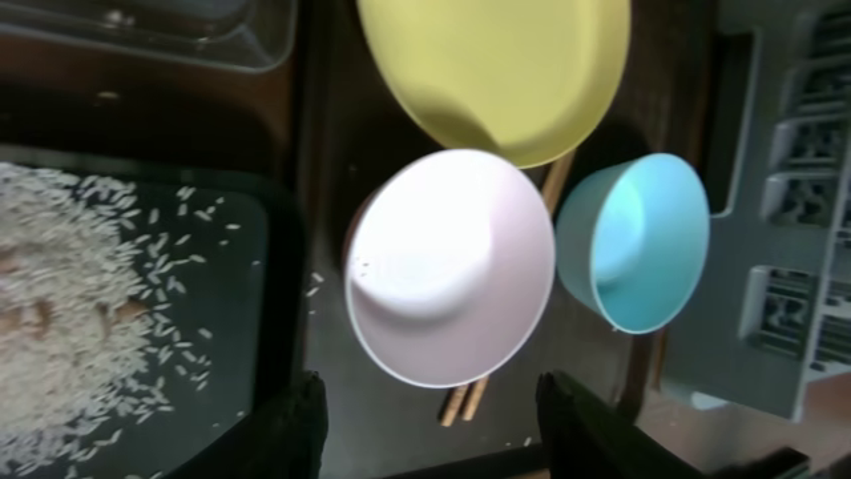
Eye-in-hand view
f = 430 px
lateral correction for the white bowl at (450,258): right
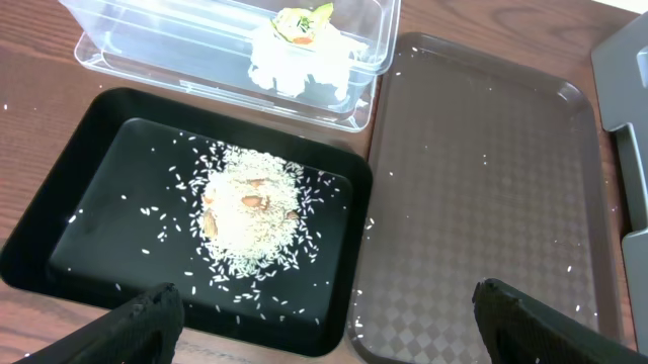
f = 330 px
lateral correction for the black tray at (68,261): left
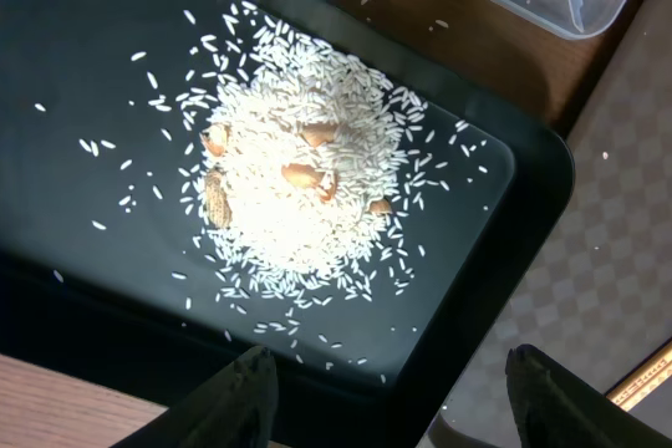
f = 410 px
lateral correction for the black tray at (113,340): left
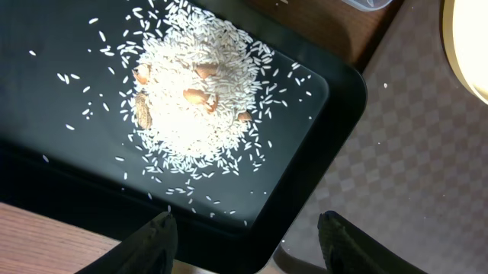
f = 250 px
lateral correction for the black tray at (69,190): left
